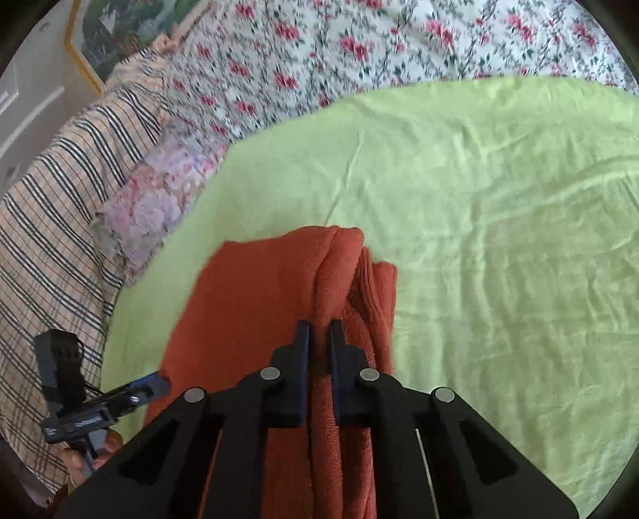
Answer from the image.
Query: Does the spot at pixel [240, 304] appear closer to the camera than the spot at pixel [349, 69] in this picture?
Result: Yep
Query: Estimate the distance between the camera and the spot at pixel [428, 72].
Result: 0.268 m
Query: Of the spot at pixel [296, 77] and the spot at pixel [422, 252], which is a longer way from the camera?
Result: The spot at pixel [296, 77]
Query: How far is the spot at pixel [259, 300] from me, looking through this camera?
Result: 0.206 m
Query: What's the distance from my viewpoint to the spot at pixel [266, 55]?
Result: 0.320 m
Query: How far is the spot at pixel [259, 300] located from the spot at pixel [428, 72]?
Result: 0.406 m
